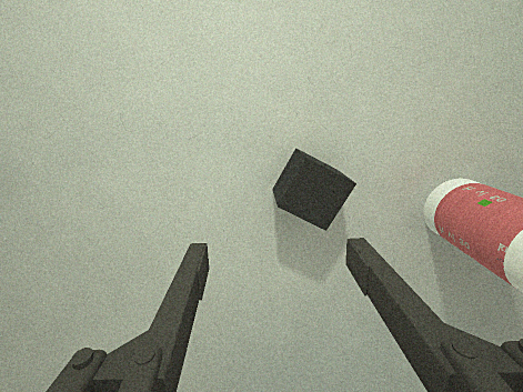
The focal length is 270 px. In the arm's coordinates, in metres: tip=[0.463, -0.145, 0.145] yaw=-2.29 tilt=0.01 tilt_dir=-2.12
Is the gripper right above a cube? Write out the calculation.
Cube: at (312, 188)
Where the gripper would land: (261, 176)
Gap right in the picture ≈ 0.036 m
Gap up in the picture ≈ 0.001 m
Picture right, in the arm's axes = (cos(yaw), sin(yaw)) = (cos(-2.29), sin(-2.29)) = (-0.659, -0.752)
Picture up, in the arm's axes = (-sin(yaw), cos(yaw)) = (0.752, -0.659)
Move = gap right · picture right + gap up · picture up = 0.036 · (-0.659, -0.752) + 0.001 · (0.752, -0.659) = (-0.023, -0.028) m
Target = tip + move = (0.463, -0.145) + (-0.023, -0.028) = (0.440, -0.173) m
Length of the move = √((-0.023)² + (-0.028)²) = 0.036 m
Lined up (within 0.02 m)? 0.036 ≥ 0.02, so no
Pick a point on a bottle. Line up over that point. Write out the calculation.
Bottle: at (520, 242)
Where the gripper would land: (261, 176)
Gap right in the picture ≈ 0.153 m
Gap up in the picture ≈ -0.024 m
Picture right, in the arm's axes = (cos(yaw), sin(yaw)) = (cos(-2.29), sin(-2.29)) = (-0.659, -0.752)
Picture up, in the arm's axes = (-sin(yaw), cos(yaw)) = (0.752, -0.659)
Move = gap right · picture right + gap up · picture up = 0.153 · (-0.659, -0.752) + (-0.024) · (0.752, -0.659) = (-0.119, -0.099) m
Target = tip + move = (0.463, -0.145) + (-0.119, -0.099) = (0.344, -0.244) m
Length of the move = √((-0.119)² + (-0.099)²) = 0.155 m
Already lined up (within 0.02 m)? 0.155 ≥ 0.02, so no
